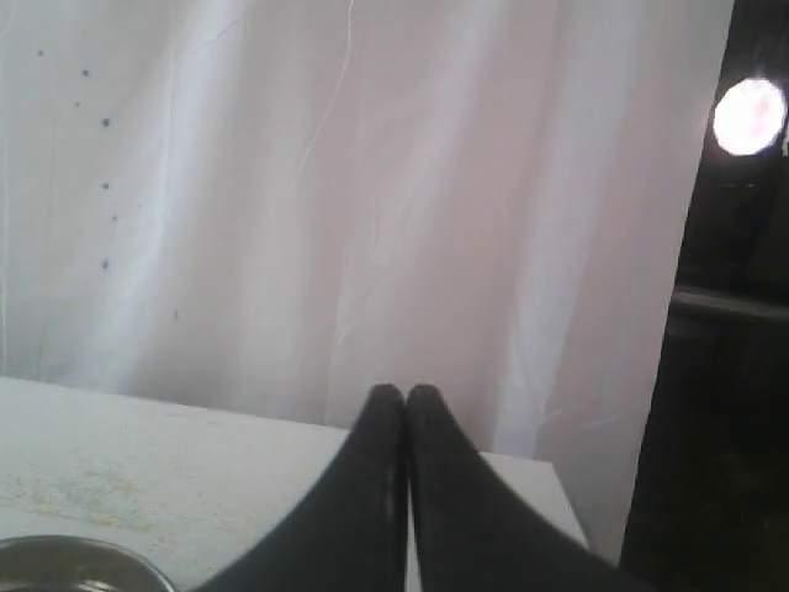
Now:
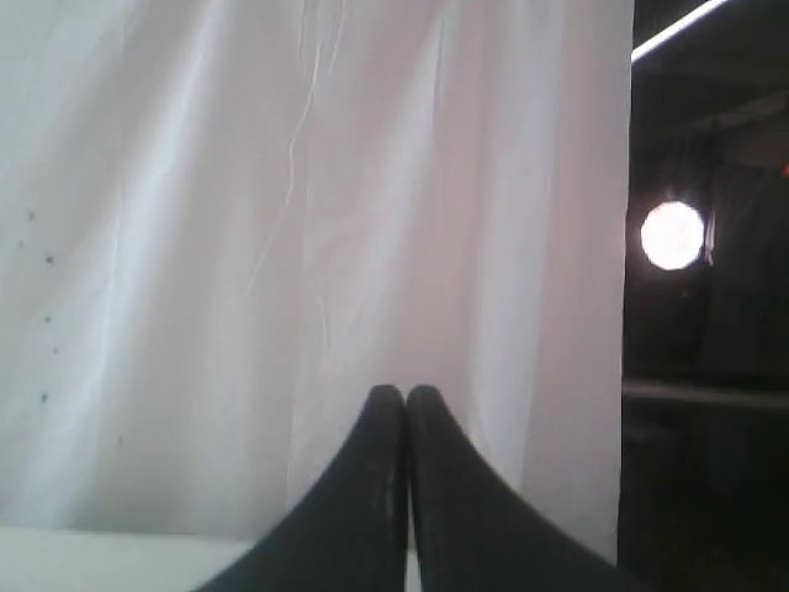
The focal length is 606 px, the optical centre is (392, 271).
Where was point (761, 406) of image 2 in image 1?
out of view
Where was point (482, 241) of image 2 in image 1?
[546, 142]
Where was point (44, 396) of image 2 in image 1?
[105, 264]
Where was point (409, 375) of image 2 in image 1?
[453, 277]
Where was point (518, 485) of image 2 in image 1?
[548, 387]
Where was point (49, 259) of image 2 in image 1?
[105, 121]
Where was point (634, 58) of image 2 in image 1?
out of view
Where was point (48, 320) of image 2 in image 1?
[106, 186]
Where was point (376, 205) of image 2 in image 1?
[437, 94]
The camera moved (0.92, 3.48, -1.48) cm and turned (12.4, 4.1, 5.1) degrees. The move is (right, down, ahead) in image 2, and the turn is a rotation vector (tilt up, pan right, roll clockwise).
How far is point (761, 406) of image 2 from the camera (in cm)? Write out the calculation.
Match in image 1: out of view, so can't triangulate
Estimated depth ≈ 145.7 cm
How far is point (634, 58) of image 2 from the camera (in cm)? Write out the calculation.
Match in image 1: out of view, so can't triangulate
Estimated depth ≈ 87.0 cm
